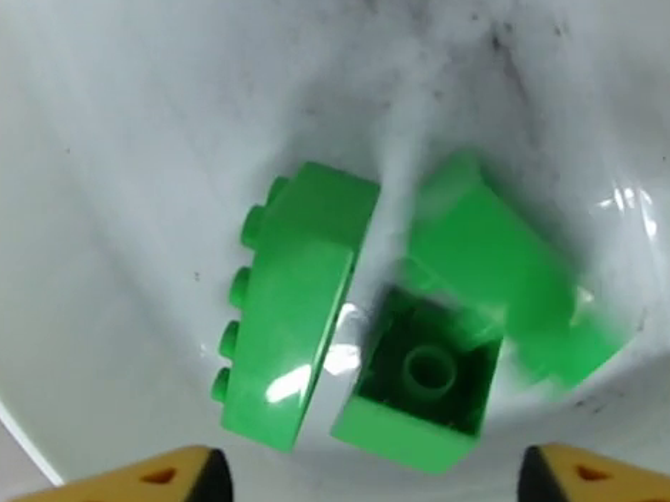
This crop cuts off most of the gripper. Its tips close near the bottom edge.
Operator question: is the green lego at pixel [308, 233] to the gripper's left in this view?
Yep
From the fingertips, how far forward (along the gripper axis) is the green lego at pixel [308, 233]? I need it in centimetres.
The green lego at pixel [308, 233] is 4.2 centimetres ahead.
